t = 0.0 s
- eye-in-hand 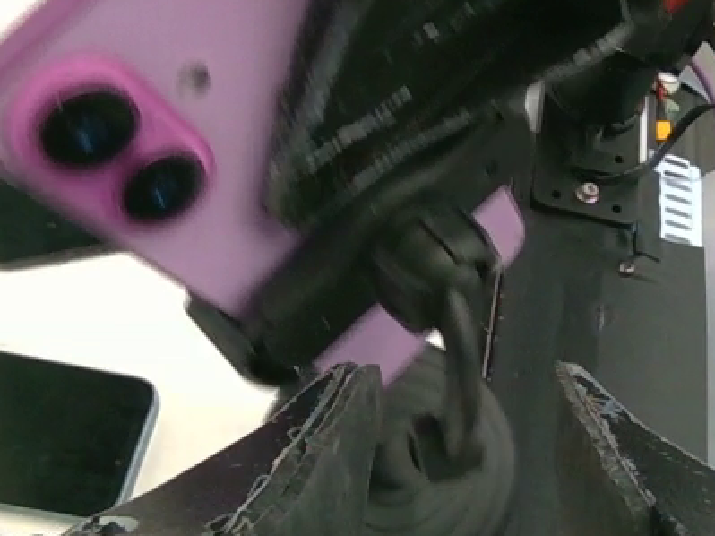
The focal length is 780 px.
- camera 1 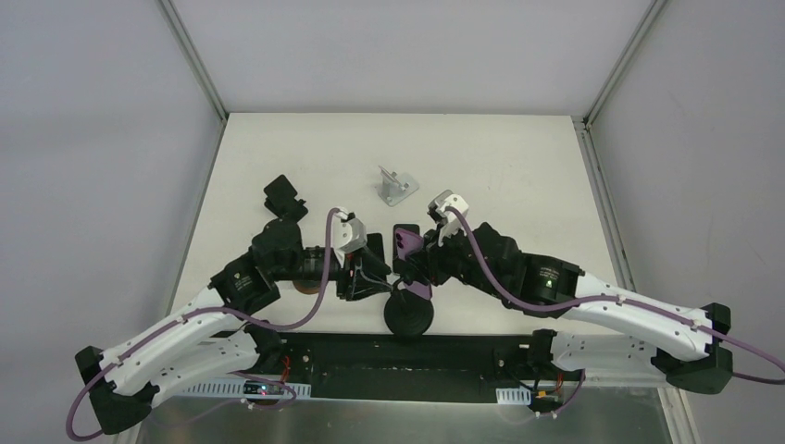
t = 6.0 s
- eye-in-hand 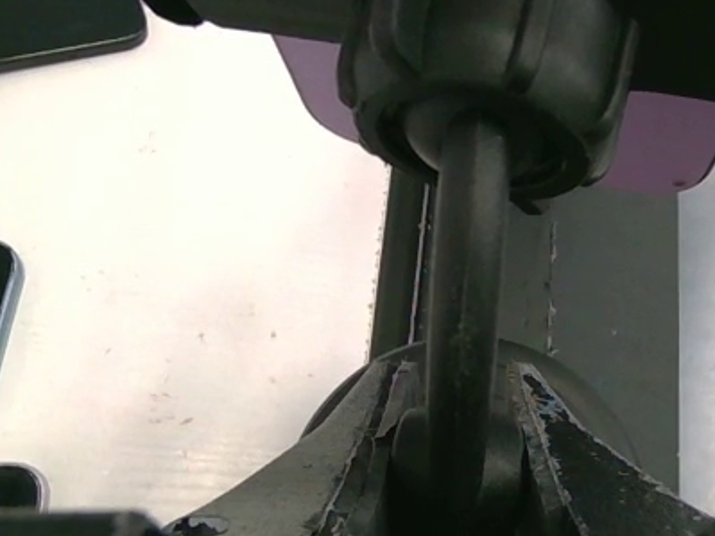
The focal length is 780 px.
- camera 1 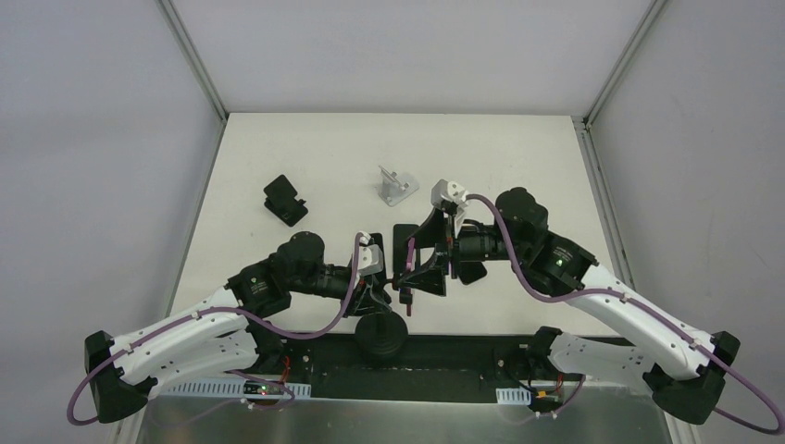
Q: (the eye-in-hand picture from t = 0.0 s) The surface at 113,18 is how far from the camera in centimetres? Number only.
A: 11.8
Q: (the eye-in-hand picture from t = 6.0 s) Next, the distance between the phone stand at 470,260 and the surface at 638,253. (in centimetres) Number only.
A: 30.9
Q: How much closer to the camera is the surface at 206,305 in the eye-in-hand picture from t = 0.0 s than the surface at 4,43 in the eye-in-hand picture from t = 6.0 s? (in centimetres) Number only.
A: 19.3
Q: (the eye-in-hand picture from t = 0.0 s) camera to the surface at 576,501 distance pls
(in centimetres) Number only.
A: 11.1
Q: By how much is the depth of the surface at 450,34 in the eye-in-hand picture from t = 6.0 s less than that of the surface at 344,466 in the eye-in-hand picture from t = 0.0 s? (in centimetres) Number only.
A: 3.3
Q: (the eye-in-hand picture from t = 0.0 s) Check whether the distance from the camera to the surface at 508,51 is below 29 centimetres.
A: Yes.
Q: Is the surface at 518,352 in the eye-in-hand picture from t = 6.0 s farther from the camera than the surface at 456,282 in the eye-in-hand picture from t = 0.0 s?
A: Yes.
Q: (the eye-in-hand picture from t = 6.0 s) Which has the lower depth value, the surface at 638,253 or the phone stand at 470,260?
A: phone stand at 470,260
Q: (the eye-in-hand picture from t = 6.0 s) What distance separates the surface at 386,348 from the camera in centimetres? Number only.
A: 34.2
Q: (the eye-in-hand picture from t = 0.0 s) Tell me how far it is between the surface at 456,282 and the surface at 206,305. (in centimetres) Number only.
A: 5.1
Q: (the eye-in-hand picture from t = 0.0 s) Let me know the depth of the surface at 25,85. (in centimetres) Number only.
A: 11.6
